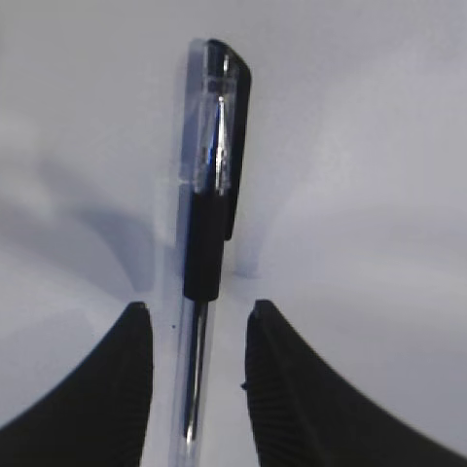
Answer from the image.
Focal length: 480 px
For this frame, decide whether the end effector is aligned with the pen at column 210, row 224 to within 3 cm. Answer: Yes.
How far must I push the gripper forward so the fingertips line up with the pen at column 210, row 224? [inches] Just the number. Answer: 0.6
